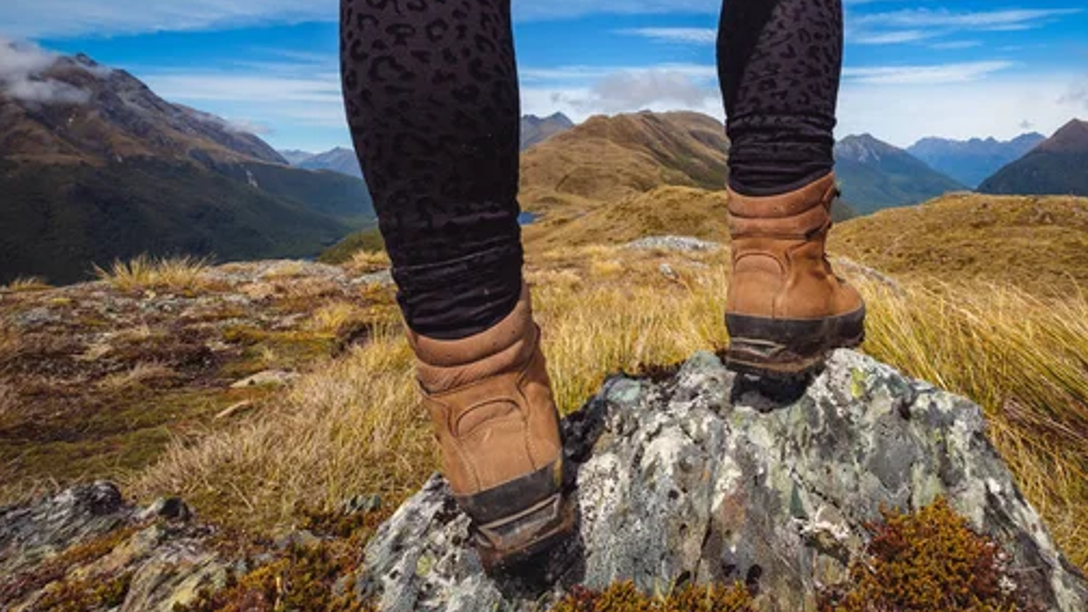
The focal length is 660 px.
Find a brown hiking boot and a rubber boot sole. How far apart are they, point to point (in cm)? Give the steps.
Brown hiking boot: at (498, 435), depth ≈ 54.1 cm
Rubber boot sole: at (788, 342), depth ≈ 54.8 cm
Difference across the image ≈ 24.9 cm
Depth difference = 54.8 − 54.1 = 0.7 cm
Straight-line distance = √(difference across the image² + depth difference²) = √(24.9² + 0.7²) = 24.9 cm
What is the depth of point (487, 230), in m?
0.540
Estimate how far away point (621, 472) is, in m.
0.548
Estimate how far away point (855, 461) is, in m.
0.547
